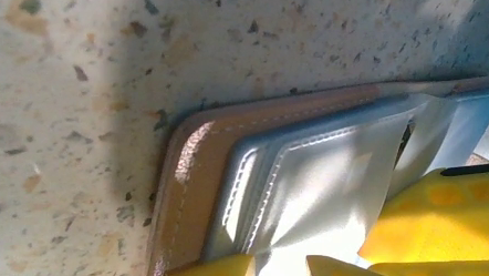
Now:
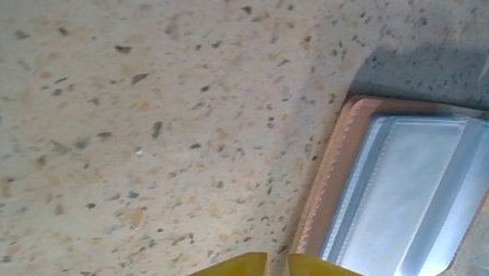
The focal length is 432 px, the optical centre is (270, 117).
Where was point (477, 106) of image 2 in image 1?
[448, 75]
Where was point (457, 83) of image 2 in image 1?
[420, 46]
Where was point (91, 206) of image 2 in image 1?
out of view
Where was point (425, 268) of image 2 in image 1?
out of view
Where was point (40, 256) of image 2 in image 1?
out of view
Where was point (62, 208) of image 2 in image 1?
out of view
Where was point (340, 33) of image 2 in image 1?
out of view
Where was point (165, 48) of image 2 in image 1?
out of view
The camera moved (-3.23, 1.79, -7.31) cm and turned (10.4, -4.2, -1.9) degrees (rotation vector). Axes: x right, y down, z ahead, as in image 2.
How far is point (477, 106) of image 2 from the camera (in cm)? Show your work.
In image 1: (448, 75)
Lens distortion: small
Corrected for the turn = (448, 75) rotated by (-10.4, 4.2, 1.9) degrees = (486, 160)
Parallax in y = 160 - 106 = 54 px
Pixels from centre = 160 - 117 = 43 px
Depth = (focal length * move down - pixels from centre * move ahead) / parallax = (432 * 1.79 - 43 * (-7.31)) / 54 = (773.28 - (-314.33)) / 54 = 1087.61 / 54 = 20.1 cm
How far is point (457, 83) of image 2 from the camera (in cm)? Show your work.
In image 1: (420, 46)
Lens distortion: small
Corrected for the turn = (420, 46) rotated by (-10.4, 4.2, 1.9) degrees = (455, 130)
Parallax in y = 130 - 83 = 47 px
Pixels from centre = 130 - 117 = 13 px
Depth = (focal length * move down - pixels from centre * move ahead) / parallax = (432 * 1.79 - 13 * (-7.31)) / 47 = (773.28 - (-95.03)) / 47 = 868.31 / 47 = 18.5 cm
